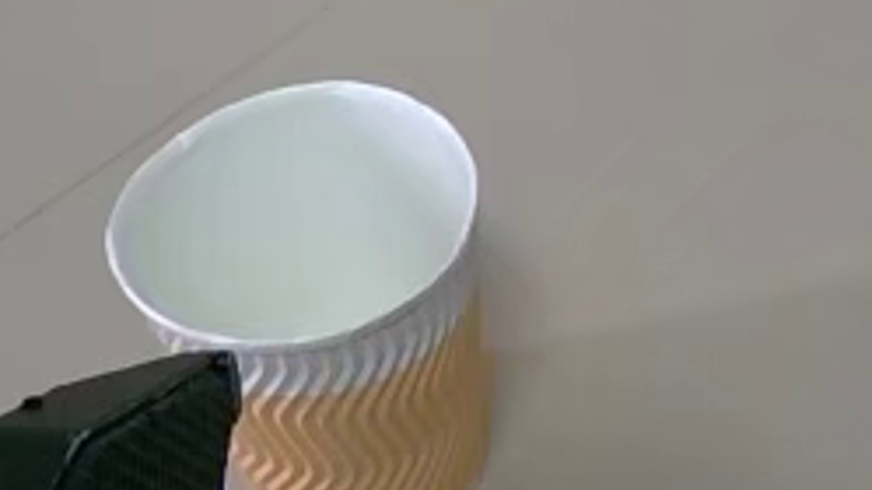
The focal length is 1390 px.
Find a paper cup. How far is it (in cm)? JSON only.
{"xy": [292, 236], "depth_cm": 29.7}
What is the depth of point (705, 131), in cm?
39.8
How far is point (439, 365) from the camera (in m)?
0.266
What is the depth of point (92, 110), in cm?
43.6
